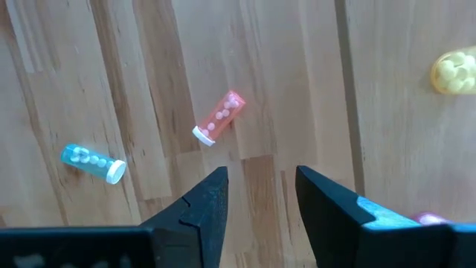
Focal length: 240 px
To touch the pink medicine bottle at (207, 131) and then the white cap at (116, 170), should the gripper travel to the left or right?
left
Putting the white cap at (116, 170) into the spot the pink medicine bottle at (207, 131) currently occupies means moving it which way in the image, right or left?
right
